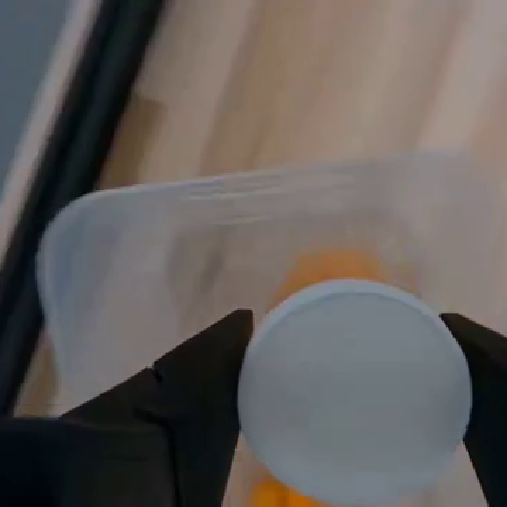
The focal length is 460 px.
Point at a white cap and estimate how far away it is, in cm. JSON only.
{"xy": [355, 389], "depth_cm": 8.3}
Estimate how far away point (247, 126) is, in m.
0.210
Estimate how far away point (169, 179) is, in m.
0.211
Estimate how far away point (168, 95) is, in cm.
21.0
